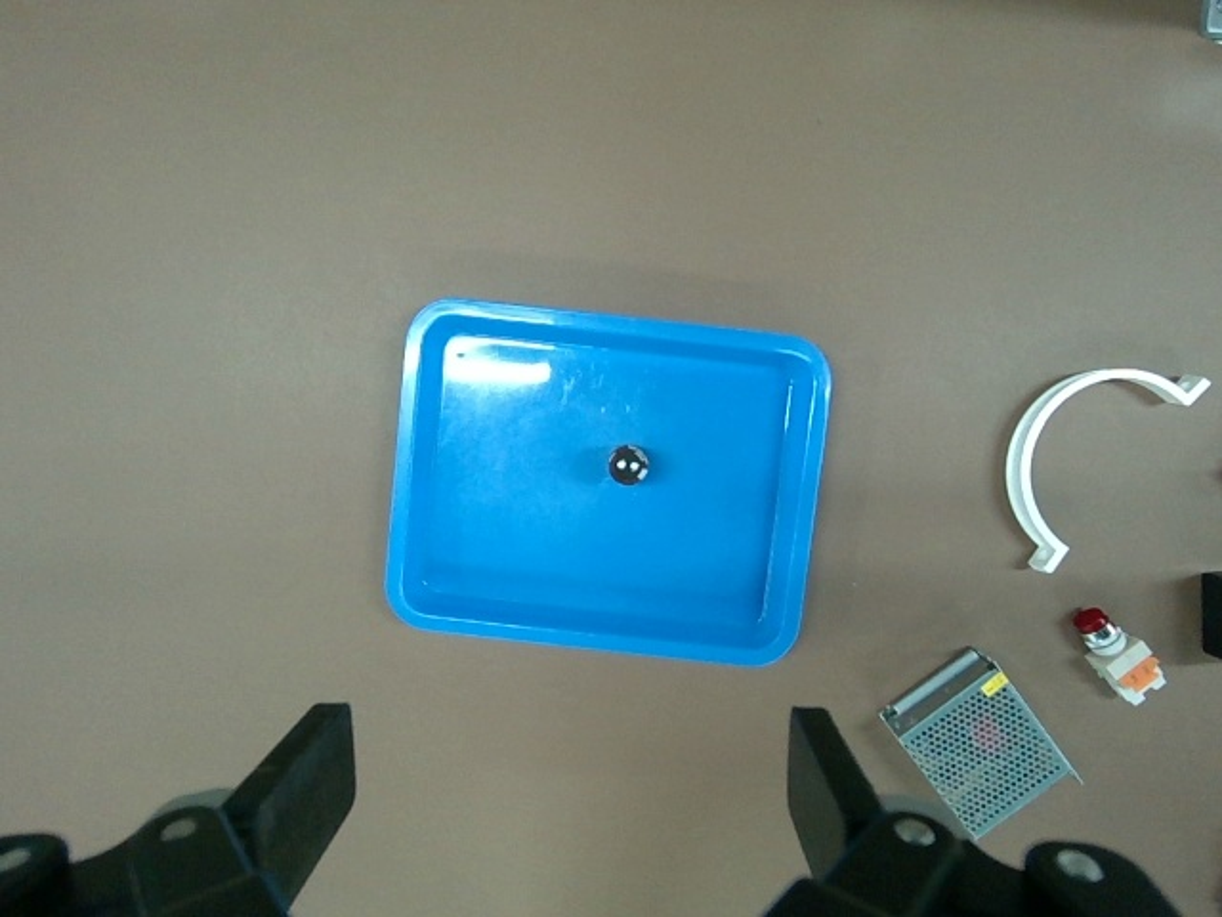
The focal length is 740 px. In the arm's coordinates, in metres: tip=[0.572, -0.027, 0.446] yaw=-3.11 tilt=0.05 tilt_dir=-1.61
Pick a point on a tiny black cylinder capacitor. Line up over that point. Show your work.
Tiny black cylinder capacitor: at (631, 465)
Where the gripper would land: (604, 520)
Error right in the image ≈ 0.022 m
Error up in the image ≈ 0.047 m
Image right, in the arm's axes = (cos(yaw), sin(yaw)) = (cos(-3.11), sin(-3.11)) = (-1.000, -0.032)
Image up, in the arm's axes = (-sin(yaw), cos(yaw)) = (0.032, -1.000)
Move = error right * image right + error up * image up = 0.022 * (-1.000, -0.032) + 0.047 * (0.032, -1.000) = (-0.020, -0.048) m
New position = tip + move = (0.572, -0.027) + (-0.020, -0.048) = (0.552, -0.075) m
Length of the move = sqrt((-0.020)^2 + (-0.048)^2) = 0.052 m
Lined up already (within 0.02 m)? 0.052 >= 0.02, so no
